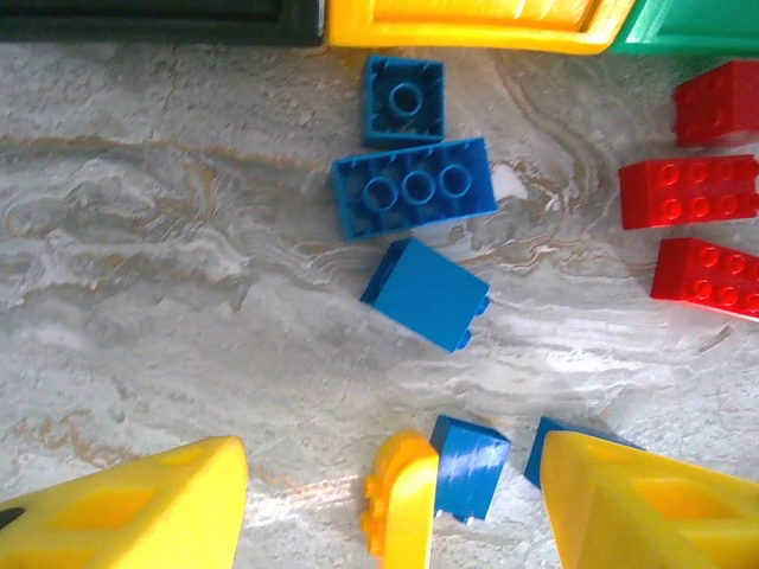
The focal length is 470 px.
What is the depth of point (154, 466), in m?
0.076
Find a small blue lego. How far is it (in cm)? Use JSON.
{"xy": [472, 451], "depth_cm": 20.7}
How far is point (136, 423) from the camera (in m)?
0.190
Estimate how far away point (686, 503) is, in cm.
7.0
